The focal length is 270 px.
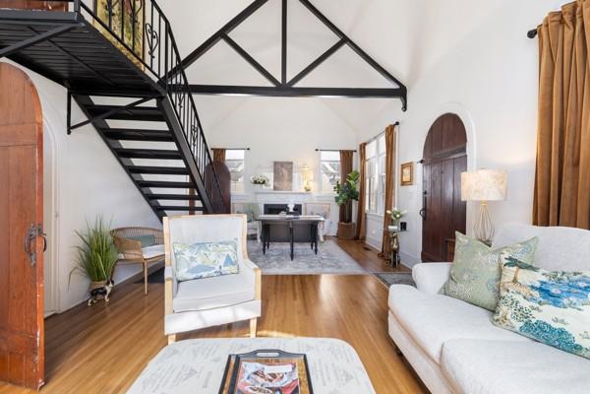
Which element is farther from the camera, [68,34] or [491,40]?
[491,40]

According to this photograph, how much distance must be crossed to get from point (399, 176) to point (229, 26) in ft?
13.3

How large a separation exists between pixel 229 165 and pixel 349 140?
3608mm

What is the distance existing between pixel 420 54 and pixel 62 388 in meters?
5.11

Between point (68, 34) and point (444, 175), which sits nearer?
point (68, 34)

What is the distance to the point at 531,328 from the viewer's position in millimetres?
1334

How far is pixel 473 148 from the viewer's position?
2.97 m

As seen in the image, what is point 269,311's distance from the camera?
2.74 m

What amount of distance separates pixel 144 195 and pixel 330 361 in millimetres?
3865

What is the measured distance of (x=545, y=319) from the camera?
1.29 metres

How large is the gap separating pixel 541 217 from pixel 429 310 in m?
1.25

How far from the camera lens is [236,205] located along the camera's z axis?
24.9 feet

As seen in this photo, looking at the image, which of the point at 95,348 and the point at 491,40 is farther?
the point at 491,40

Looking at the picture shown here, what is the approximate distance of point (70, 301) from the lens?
2816 mm

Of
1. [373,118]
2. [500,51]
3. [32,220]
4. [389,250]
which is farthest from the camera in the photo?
[373,118]

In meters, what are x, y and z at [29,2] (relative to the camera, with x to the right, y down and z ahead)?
(-2.11, -1.54, 2.11)

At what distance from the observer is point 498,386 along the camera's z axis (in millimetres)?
1035

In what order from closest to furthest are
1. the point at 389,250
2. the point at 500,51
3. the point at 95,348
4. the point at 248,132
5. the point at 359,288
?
1. the point at 95,348
2. the point at 500,51
3. the point at 359,288
4. the point at 389,250
5. the point at 248,132

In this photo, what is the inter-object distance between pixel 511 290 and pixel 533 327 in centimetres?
19

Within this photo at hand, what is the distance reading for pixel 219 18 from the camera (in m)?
4.37

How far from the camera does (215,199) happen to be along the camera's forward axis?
739 cm

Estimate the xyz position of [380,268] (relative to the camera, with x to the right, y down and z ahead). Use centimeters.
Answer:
(141, 118, 439)

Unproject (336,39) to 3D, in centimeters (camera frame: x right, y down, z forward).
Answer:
(79, -296, 502)
